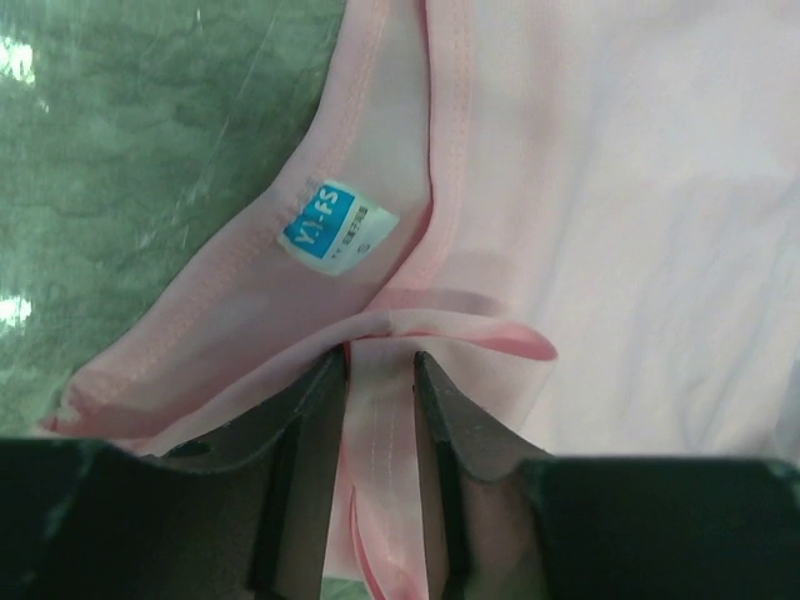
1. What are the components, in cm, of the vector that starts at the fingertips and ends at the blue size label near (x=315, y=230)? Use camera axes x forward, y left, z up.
(-1.0, 1.8, 3.8)
